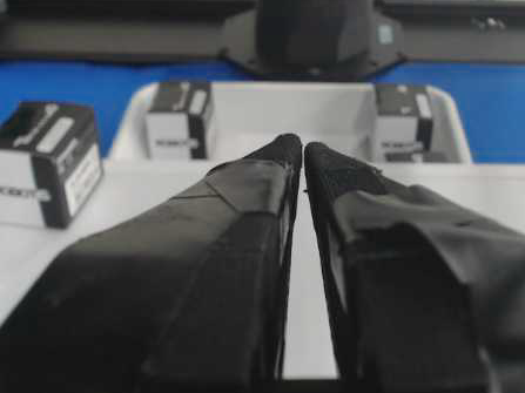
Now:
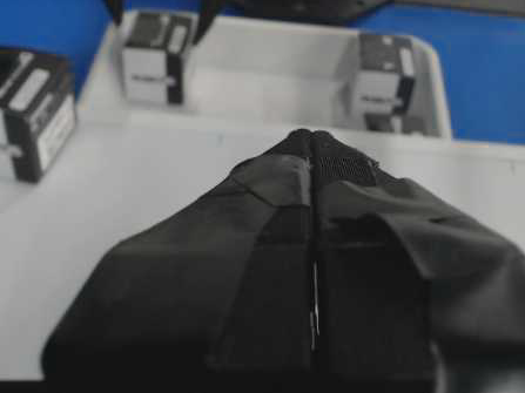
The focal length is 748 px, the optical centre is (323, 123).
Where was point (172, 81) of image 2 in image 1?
[195, 143]
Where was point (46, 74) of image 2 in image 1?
[71, 121]
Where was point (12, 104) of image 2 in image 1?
[39, 147]
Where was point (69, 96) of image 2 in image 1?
[94, 146]
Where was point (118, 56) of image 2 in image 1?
[142, 123]
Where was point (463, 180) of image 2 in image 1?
[488, 199]
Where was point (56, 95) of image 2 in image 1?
[82, 141]
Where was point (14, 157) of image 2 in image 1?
[42, 202]
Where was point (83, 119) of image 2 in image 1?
[110, 171]
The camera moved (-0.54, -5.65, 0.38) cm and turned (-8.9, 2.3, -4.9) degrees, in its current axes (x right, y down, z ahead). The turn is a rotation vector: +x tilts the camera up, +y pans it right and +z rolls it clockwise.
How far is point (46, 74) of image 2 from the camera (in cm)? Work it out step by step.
Match in image 1: (71, 121)
Lens distortion: small
Without the rotation = (71, 121) rotated by (8.9, -2.3, 4.9) degrees = (39, -21)
Disparity in y = -21 - 74 = -95 px
Pixels from centre = -21 - 123 = -144 px
Depth = (focal length * move down - pixels from centre * move ahead) / disparity = (748 * (-5.65) - (-144) * 0.38) / (-95) = (-4226.2 - (-54.72)) / (-95) = -4171.48 / (-95) = 43.9 cm
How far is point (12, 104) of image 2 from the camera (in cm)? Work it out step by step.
Match in image 1: (39, 147)
Lens distortion: small
Without the rotation = (39, 147) rotated by (8.9, -2.3, 4.9) degrees = (5, 3)
Disparity in y = 3 - 104 = -101 px
Pixels from centre = 3 - 123 = -120 px
Depth = (focal length * move down - pixels from centre * move ahead) / disparity = (748 * (-5.65) - (-120) * 0.38) / (-101) = (-4226.2 - (-45.6)) / (-101) = -4180.6 / (-101) = 41.4 cm
